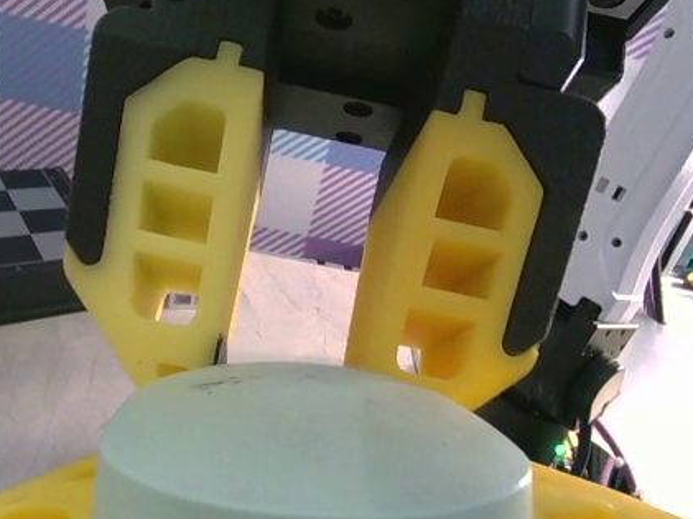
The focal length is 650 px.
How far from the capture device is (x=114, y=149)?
3.63 inches

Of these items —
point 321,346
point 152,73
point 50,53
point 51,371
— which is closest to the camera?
point 152,73

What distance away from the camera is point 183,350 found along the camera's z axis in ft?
0.316

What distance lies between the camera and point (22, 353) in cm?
44.1

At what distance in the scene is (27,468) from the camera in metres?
0.363

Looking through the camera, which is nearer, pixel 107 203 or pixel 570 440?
pixel 107 203

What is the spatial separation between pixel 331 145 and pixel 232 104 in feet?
1.965

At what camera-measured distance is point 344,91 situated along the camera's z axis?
13.5 cm

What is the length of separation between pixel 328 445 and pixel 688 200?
0.361 meters

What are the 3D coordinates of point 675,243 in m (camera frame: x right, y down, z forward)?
(0.347, -0.018, 0.707)

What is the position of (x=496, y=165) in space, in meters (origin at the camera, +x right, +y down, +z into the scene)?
(0.022, -0.014, 0.095)

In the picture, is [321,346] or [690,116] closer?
[690,116]

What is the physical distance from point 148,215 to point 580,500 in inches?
2.72

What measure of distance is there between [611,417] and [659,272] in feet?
0.723

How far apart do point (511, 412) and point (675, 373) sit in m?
0.311

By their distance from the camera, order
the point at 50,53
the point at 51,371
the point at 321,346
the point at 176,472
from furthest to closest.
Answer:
the point at 50,53
the point at 321,346
the point at 51,371
the point at 176,472

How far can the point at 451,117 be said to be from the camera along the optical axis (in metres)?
0.094

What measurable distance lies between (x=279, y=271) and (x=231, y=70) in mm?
536

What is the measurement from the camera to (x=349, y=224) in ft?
2.397

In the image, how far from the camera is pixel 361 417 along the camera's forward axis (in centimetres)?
7.1

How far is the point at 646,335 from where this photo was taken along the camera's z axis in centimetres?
70.2

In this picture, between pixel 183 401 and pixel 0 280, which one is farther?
pixel 0 280

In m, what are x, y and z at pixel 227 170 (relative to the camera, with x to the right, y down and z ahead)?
(-0.018, -0.013, 0.094)
